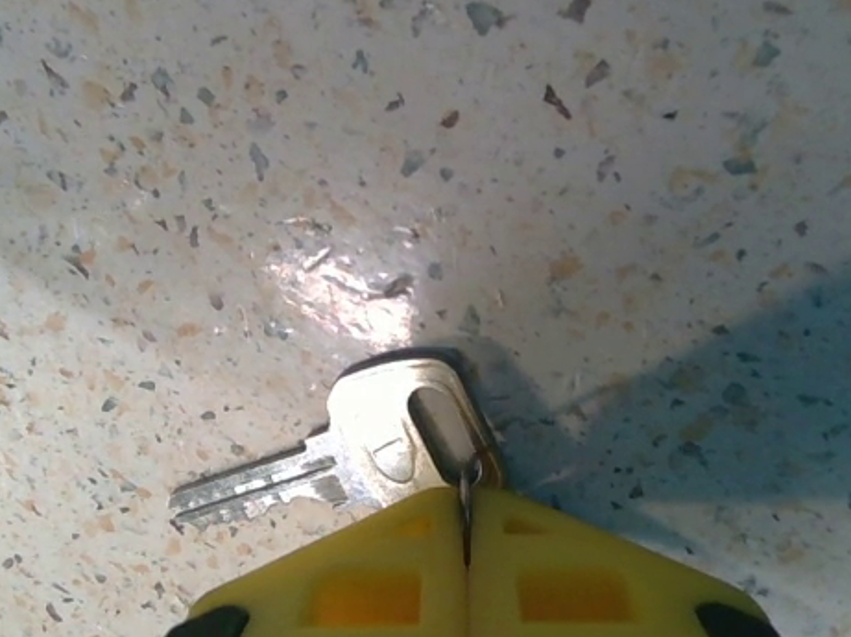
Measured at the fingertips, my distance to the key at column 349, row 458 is 2 cm.
